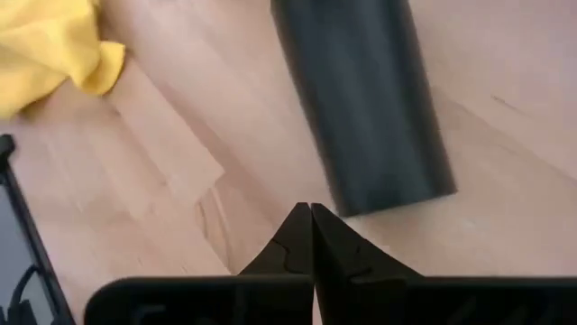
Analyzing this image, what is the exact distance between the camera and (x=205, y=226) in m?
0.23

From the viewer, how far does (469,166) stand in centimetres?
16.9

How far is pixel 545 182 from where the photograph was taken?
6.09 inches

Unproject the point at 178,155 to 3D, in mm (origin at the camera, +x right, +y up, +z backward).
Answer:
(-93, 8, -250)

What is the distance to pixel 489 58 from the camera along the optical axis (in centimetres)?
17.6

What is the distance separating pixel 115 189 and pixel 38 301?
0.439 ft

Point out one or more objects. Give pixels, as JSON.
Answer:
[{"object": "black cup", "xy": [365, 100]}]

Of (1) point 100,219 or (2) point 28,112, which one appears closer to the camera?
(1) point 100,219

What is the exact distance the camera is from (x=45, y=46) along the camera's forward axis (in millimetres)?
295

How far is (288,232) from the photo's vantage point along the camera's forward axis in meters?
0.08

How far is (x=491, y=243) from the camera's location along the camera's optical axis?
0.517ft

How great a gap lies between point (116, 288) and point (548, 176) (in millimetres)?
201

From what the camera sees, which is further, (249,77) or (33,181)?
(33,181)

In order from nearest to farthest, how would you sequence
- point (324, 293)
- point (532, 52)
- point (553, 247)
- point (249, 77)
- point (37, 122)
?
point (324, 293), point (553, 247), point (532, 52), point (249, 77), point (37, 122)

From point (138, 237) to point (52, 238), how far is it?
0.12 m

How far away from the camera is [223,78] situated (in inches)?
9.76

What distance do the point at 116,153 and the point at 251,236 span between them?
166mm

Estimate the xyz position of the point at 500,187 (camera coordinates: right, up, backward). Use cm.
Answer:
(12.0, -1.3, -16.2)
